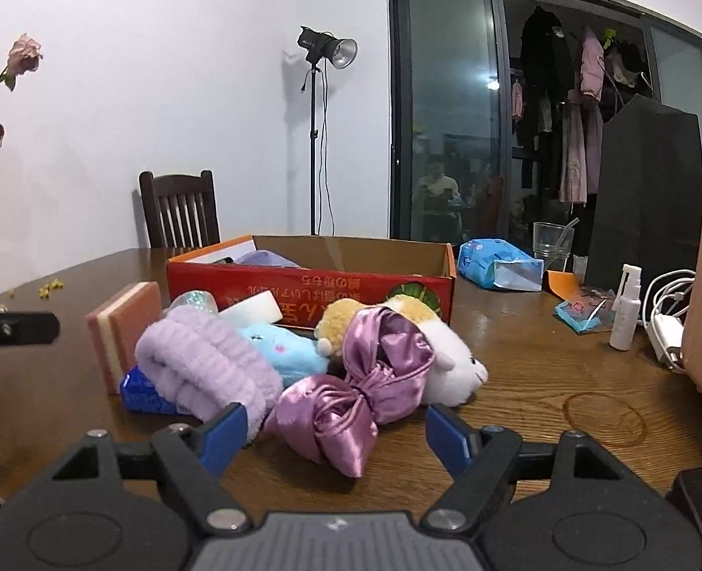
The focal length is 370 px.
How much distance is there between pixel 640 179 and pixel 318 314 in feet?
1.515

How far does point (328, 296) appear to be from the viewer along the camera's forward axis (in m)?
0.364

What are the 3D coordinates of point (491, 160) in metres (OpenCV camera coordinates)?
(0.805, -0.730, 1.975)

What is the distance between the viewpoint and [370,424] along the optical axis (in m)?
0.193

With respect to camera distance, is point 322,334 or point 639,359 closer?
point 322,334

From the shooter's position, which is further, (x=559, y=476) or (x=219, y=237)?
(x=219, y=237)

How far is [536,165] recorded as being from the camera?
3106 millimetres

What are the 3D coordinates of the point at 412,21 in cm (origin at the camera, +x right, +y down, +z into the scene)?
(37.3, -157.6, 179.6)

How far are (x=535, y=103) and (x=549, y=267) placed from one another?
9.208 ft

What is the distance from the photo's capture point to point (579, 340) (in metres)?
0.372

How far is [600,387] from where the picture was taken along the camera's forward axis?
0.270 metres

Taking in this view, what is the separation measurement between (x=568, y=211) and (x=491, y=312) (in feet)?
10.372

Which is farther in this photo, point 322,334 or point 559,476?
point 322,334

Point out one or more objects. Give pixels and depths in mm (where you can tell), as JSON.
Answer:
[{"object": "fluffy lilac headband", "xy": [204, 361], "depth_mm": 209}, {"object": "light blue plush", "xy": [285, 351], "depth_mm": 265}, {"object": "white cable", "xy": [667, 300]}, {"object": "shiny pink satin bow", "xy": [358, 401], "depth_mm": 192}, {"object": "brown wooden tabletop", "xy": [539, 371], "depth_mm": 305}, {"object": "red cardboard box", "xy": [310, 283], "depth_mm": 363}]

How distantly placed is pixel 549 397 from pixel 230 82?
1664 millimetres

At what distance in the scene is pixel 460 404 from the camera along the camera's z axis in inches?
10.10

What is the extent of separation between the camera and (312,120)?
1.818 metres

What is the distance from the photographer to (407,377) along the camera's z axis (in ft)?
0.737
